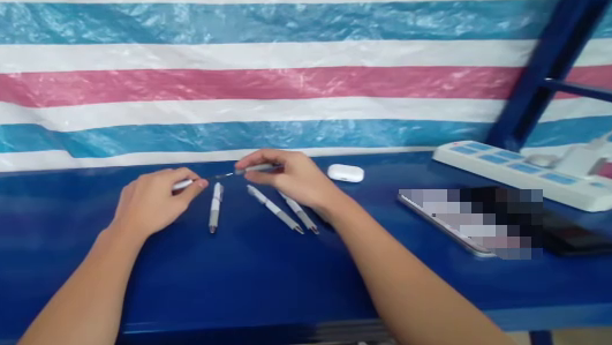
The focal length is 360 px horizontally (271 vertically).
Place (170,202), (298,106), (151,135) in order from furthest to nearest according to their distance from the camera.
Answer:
1. (298,106)
2. (151,135)
3. (170,202)

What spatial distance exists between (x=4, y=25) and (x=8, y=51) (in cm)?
4.7

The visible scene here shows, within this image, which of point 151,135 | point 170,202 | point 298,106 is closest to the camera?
point 170,202

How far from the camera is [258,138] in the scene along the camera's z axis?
2.322 feet

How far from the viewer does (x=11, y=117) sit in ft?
1.622

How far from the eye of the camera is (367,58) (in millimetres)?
693

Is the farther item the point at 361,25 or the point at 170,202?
the point at 361,25

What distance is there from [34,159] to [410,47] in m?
0.708

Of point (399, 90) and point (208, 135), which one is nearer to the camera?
point (208, 135)

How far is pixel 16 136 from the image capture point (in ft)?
1.755

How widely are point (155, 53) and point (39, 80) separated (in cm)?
19.4

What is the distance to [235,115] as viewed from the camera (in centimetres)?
66.3

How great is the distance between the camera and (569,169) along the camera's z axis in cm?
69.6

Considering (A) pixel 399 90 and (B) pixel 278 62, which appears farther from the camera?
(A) pixel 399 90

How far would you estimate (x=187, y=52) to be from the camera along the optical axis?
21.64 inches

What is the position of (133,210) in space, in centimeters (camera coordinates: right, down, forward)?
(-19.1, 5.9, 37.8)

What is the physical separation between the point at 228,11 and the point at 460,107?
1.571 feet

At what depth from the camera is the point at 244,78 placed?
2.026 ft

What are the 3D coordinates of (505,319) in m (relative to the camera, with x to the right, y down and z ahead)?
(0.292, 0.308, 0.734)

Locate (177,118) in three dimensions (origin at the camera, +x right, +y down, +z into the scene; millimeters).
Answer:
(-225, -131, 618)

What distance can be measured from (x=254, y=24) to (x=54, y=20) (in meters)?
0.309

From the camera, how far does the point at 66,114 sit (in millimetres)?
504

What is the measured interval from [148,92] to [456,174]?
1.938ft
